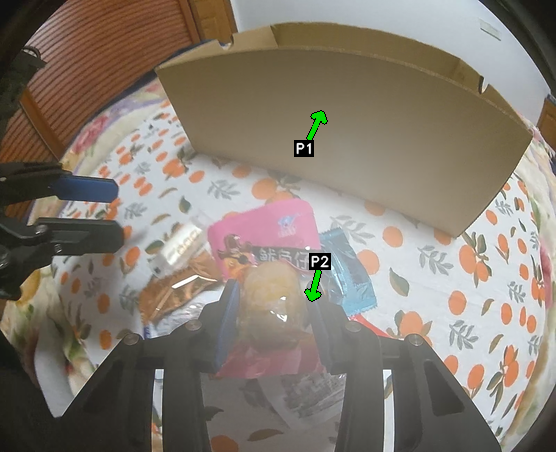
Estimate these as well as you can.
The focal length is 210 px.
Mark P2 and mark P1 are 113 mm apart.
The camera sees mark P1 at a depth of 121 mm.
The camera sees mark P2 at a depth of 106 mm.
